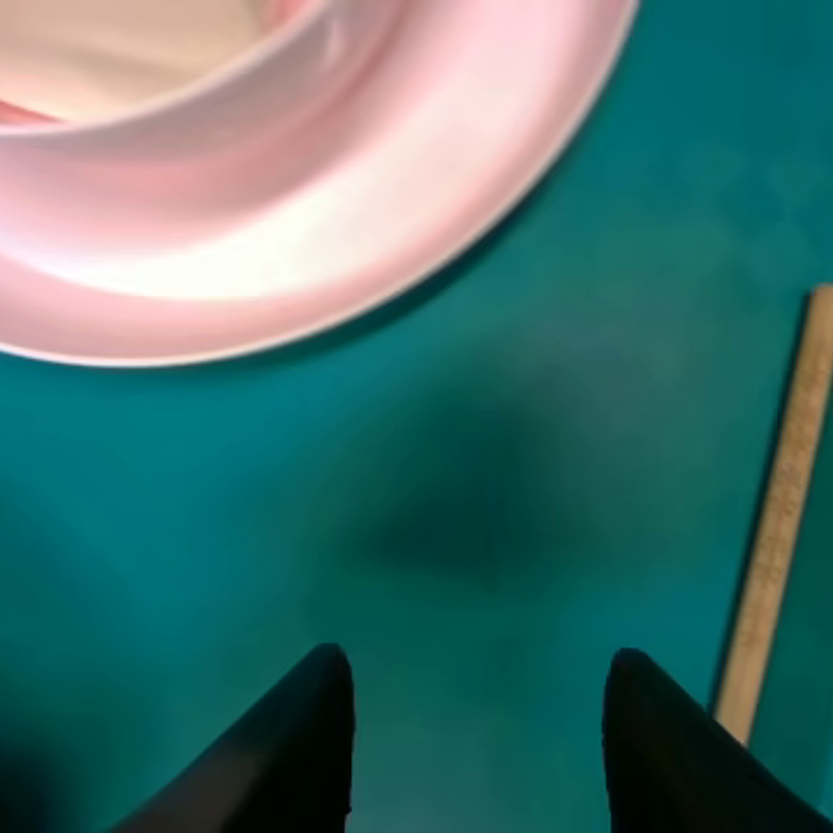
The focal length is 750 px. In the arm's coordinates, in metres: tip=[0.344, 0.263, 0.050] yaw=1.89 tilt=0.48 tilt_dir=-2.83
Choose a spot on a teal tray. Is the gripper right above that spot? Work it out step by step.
Teal tray: at (443, 489)
Where the gripper would land: (473, 604)
Error right in the image ≈ -0.006 m
Error up in the image ≈ 0.023 m
Image right, in the arm's axes = (cos(yaw), sin(yaw)) = (cos(1.89), sin(1.89)) = (-0.314, 0.949)
Image up, in the arm's axes = (-sin(yaw), cos(yaw)) = (-0.949, -0.314)
Move = error right · image right + error up · image up = -0.006 · (-0.314, 0.949) + 0.023 · (-0.949, -0.314) = (-0.020, -0.013) m
New position = tip + move = (0.344, 0.263) + (-0.020, -0.013) = (0.324, 0.250) m
Length of the move = √((-0.020)² + (-0.013)²) = 0.024 m
Lined up (within 0.02 m)? 0.024 ≥ 0.02, so no
